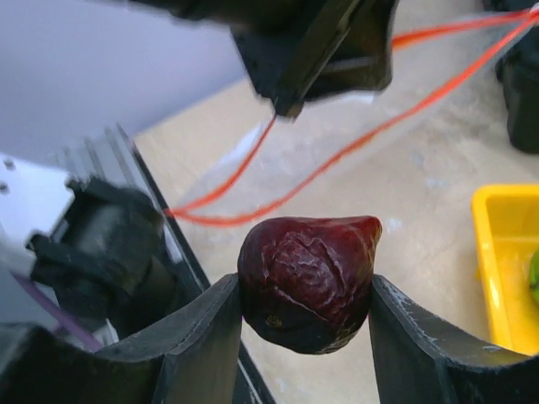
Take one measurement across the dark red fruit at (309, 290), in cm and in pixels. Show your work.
True size ~ 4.4 cm
Edge pixels: (309, 217), (309, 354)
Apparent size = 354 - 217 = 137 px
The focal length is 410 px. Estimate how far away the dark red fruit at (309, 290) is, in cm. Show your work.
Depth = focal length * true size / apparent size = 410 * 4.4 / 137 = 13.2 cm
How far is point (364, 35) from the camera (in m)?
0.193
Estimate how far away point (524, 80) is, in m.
0.361
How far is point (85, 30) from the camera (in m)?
0.482
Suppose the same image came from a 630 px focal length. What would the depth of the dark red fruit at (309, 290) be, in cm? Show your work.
Depth = focal length * true size / apparent size = 630 * 4.4 / 137 = 20.2 cm
